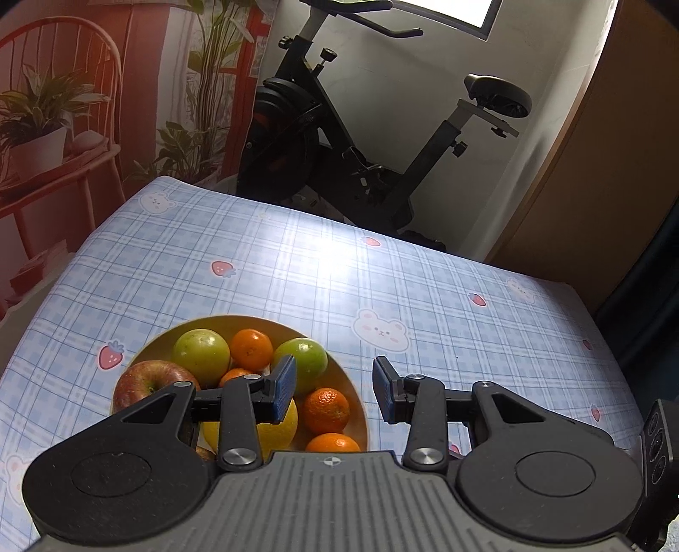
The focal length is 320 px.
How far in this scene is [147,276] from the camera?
0.30 meters

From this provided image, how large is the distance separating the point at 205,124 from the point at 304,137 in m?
0.35

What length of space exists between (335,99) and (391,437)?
127.3cm

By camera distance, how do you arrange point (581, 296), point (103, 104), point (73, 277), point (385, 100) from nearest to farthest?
point (73, 277) < point (103, 104) < point (581, 296) < point (385, 100)

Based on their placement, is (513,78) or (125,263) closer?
(125,263)

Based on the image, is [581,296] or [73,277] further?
[581,296]

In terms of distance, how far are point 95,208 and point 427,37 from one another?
1201 mm

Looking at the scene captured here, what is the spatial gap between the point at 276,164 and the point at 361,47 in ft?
1.95

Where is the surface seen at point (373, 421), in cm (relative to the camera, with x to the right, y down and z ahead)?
(3.5, 11.7, 25.7)

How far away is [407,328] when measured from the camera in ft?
1.15

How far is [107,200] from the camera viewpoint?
616 mm

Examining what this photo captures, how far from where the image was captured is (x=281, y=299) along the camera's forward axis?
329 millimetres

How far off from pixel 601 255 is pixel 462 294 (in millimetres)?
427

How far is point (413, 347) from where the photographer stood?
13.03 inches

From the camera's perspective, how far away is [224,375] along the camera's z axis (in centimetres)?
22.1

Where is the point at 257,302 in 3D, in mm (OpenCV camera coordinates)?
(-77, 16, 316)

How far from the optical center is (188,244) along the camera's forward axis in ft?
1.14

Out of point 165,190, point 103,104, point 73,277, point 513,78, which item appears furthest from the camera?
point 513,78

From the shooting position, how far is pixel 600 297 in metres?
0.56

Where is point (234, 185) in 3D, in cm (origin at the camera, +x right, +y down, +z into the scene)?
(-37.9, -38.6, 112.8)

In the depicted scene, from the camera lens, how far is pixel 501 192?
0.93 m

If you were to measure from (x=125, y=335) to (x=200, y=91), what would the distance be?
29.81 inches

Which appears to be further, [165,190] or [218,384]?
[165,190]
